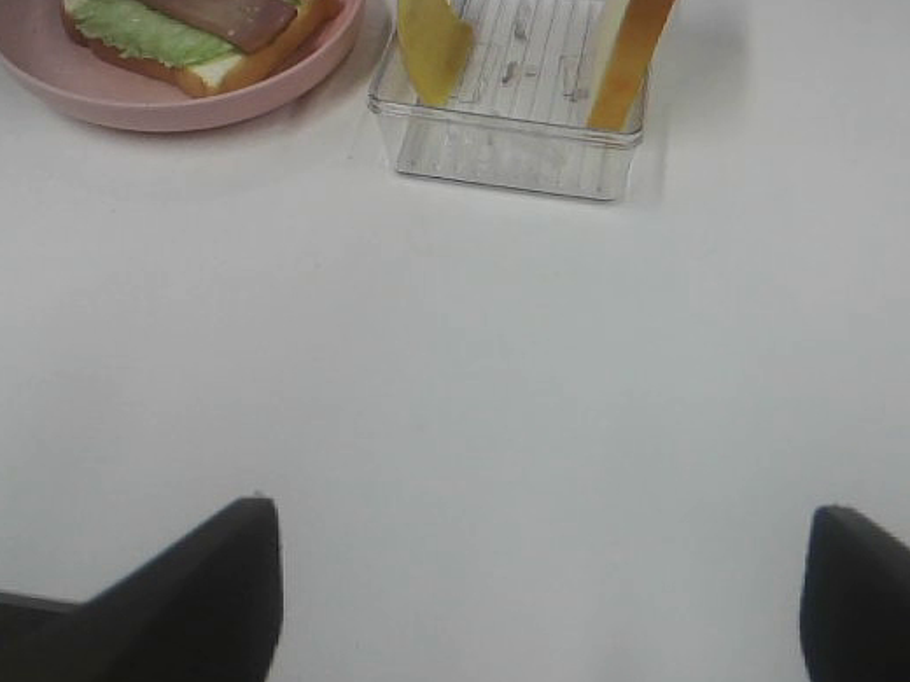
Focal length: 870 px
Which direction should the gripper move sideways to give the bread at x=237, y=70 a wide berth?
right

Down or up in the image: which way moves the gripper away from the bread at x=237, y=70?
down

